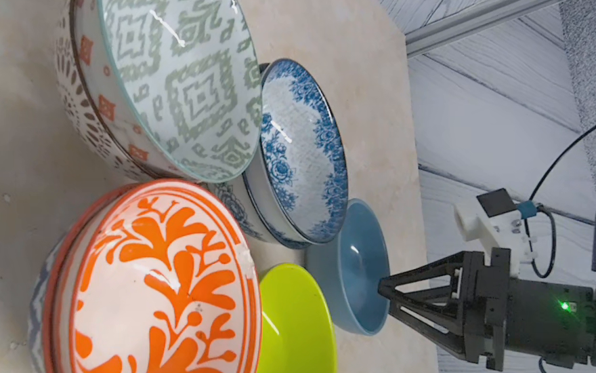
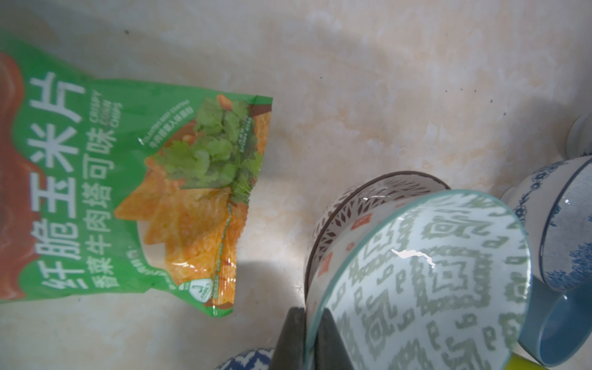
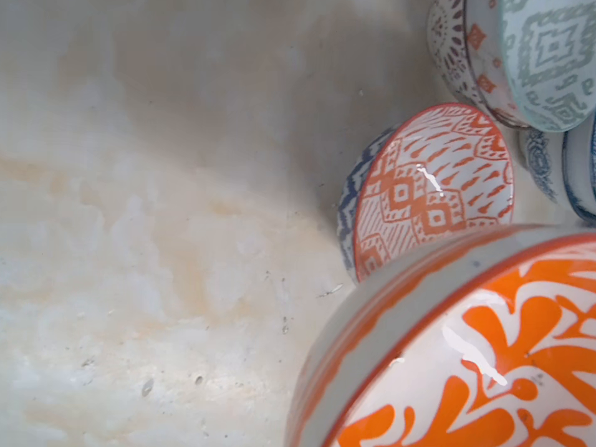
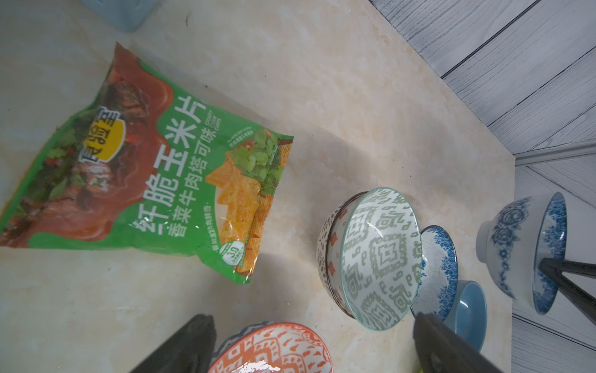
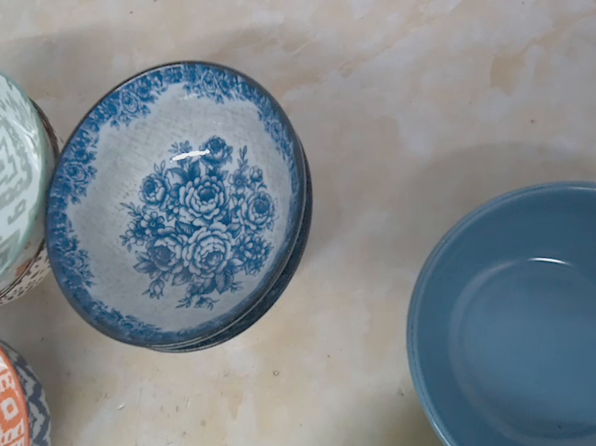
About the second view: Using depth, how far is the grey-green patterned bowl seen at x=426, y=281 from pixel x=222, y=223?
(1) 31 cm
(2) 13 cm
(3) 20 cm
2
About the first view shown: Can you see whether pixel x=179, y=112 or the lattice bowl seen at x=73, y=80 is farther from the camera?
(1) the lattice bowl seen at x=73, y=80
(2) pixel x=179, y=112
2
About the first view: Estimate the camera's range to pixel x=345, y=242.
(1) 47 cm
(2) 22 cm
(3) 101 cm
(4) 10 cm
1
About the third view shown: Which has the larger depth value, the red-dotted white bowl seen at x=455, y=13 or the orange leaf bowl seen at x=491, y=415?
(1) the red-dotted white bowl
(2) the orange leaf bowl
1
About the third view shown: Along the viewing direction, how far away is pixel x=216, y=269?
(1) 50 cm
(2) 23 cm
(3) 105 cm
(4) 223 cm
2
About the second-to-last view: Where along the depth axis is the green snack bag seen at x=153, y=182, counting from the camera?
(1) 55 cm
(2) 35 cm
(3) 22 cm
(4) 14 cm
4
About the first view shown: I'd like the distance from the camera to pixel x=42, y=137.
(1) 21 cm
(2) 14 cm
1
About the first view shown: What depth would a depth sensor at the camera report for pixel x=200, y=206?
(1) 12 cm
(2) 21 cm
2
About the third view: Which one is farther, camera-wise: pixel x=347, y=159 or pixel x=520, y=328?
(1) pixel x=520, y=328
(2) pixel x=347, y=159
2
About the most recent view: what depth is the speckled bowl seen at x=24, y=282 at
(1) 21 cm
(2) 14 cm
1
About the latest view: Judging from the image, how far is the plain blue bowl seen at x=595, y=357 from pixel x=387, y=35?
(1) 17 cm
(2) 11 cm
1
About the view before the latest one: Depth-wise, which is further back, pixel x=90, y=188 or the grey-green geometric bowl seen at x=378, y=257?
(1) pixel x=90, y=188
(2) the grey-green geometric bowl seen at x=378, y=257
2
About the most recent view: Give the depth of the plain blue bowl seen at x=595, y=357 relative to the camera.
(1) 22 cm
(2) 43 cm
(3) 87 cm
1
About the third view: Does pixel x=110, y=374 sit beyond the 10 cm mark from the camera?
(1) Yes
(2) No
1
